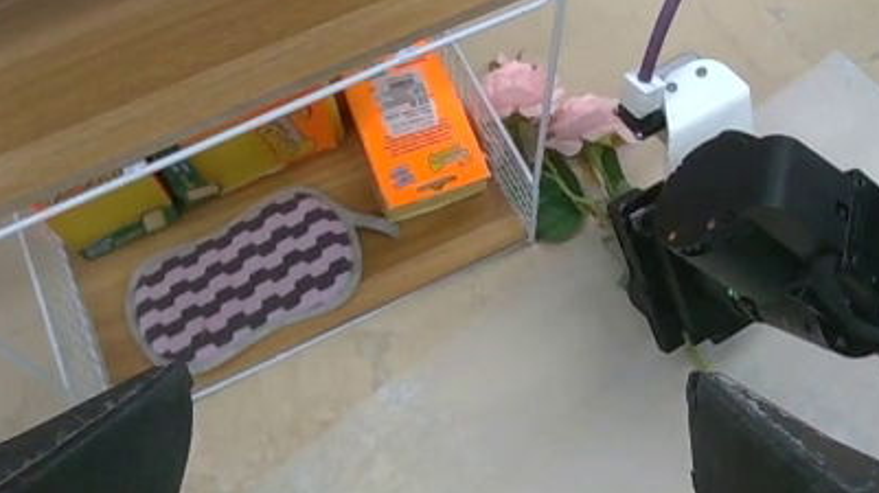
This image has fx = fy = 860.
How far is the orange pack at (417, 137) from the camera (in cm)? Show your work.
True span ≈ 7.0 cm
Edge pixels: (369, 157), (467, 117)
Span in the image = √((467 − 369)² + (157 − 117)²) = 106 px
Distance = focal length × true span / span in the image = 860 × 7.0 / 106 = 56.8 cm
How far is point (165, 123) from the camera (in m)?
0.347
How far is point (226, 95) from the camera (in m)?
0.352
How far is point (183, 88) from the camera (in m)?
0.353
